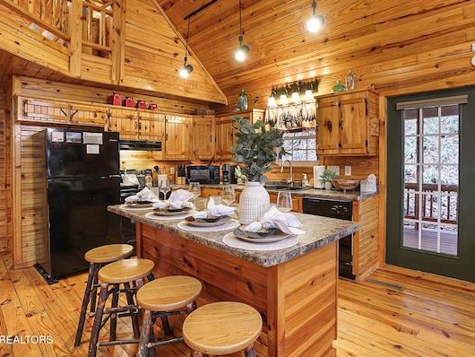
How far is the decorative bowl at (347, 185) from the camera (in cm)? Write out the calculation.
Edge pixels: (331, 182), (358, 185)
True span ≈ 33.3 cm
Span in pixels = √((358 - 331)² + (185 - 182)²) = 27 px
Focal length ≈ 290 px
Depth = focal length × true span / span in pixels = 290 × 33.3 / 27 = 357.7 cm
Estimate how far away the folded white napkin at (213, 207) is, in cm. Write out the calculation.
Edge pixels: (192, 215), (234, 211)
True span ≈ 25.6 cm
Span in pixels = √((234 - 192)² + (215 - 211)²) = 42 px
Depth = focal length × true span / span in pixels = 290 × 25.6 / 42 = 176.8 cm
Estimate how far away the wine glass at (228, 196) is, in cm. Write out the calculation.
Edge pixels: (228, 184), (229, 205)
True span ≈ 13.5 cm
Span in pixels = √((229 - 228)² + (205 - 184)²) = 21 px
Depth = focal length × true span / span in pixels = 290 × 13.5 / 21 = 186.4 cm
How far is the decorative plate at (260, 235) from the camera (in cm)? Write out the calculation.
Edge pixels: (233, 233), (289, 235)
True span ≈ 27.1 cm
Span in pixels = √((289 - 233)² + (235 - 233)²) = 56 px
Depth = focal length × true span / span in pixels = 290 × 27.1 / 56 = 140.3 cm
